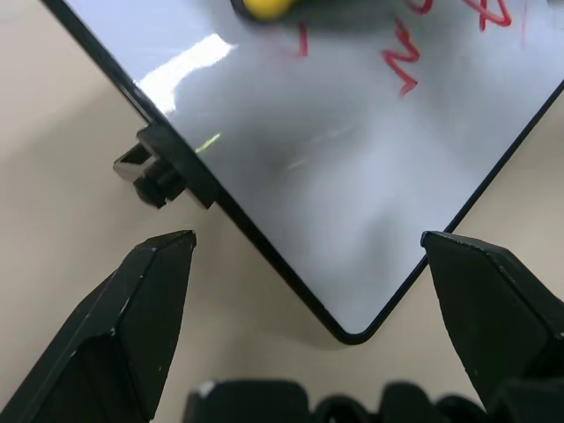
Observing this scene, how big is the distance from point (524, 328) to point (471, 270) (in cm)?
1.8

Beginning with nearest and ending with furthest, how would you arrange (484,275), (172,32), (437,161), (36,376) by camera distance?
(36,376) → (484,275) → (172,32) → (437,161)

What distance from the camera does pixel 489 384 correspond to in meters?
0.073

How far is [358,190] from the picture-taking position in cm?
13.1

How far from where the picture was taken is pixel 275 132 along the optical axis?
120 millimetres

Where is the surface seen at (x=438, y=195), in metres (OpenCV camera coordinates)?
(0.066, -0.007, 0.146)

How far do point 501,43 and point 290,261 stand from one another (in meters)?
0.150

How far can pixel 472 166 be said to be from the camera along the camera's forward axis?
15.5 cm

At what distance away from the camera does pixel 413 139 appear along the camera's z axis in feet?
0.470

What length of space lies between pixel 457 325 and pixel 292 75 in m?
0.094

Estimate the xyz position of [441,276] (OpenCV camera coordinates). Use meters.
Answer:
(0.044, 0.017, 0.095)

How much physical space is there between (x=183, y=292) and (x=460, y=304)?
2.77 inches

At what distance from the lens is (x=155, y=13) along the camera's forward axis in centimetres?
10.5

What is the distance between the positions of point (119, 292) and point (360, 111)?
0.107 meters

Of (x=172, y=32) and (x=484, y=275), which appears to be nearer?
(x=484, y=275)

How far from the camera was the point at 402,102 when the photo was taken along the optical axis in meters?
0.142

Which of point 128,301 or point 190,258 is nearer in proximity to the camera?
point 128,301

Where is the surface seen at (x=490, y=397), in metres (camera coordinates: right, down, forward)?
(0.044, 0.039, 0.072)

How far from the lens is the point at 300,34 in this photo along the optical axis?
0.405 ft

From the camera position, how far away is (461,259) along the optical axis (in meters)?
0.085

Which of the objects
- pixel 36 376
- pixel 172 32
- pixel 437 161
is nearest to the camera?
pixel 36 376

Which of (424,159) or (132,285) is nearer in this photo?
(132,285)

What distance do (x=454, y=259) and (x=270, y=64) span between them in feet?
0.280
